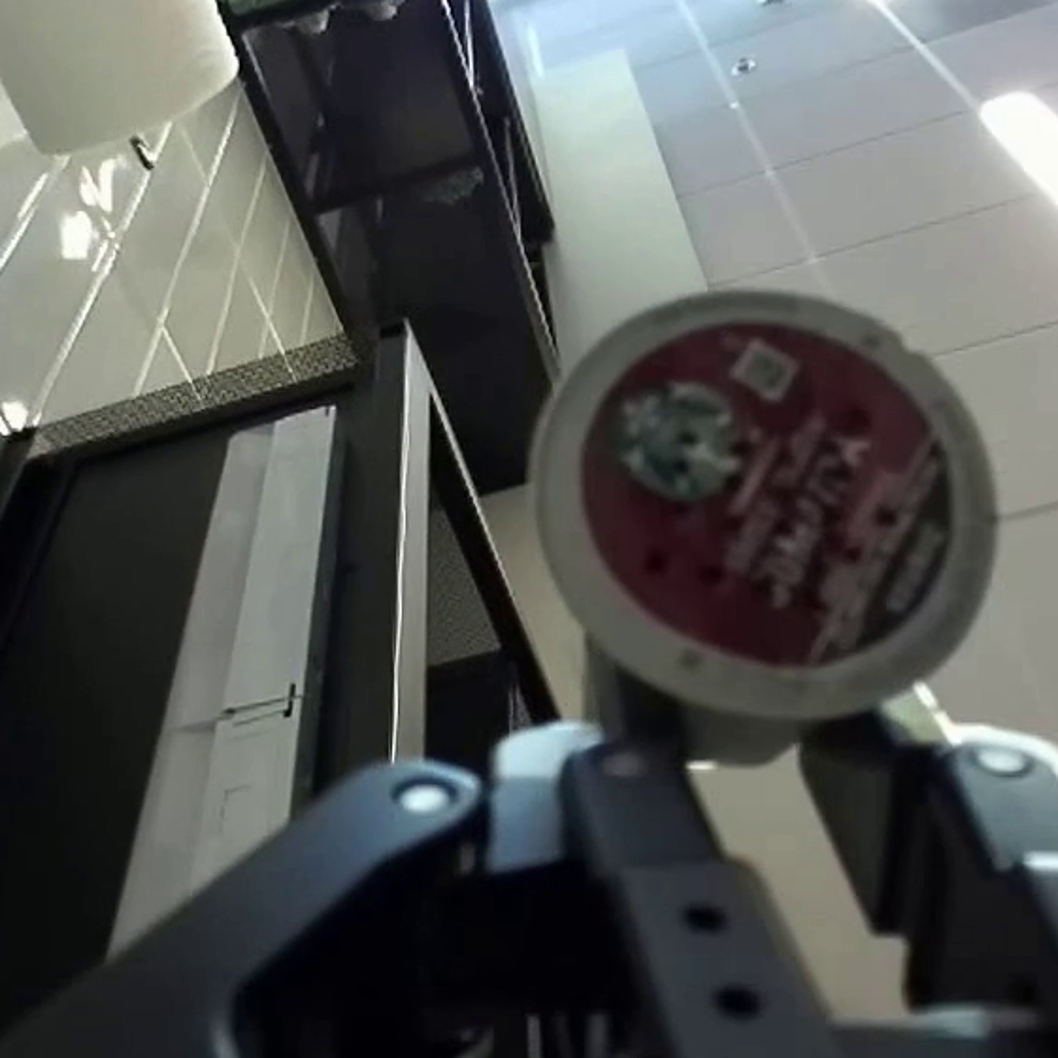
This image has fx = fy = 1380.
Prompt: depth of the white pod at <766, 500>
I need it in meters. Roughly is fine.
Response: Close to 0.14 m.

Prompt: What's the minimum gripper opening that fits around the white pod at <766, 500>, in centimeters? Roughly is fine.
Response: roughly 5 cm

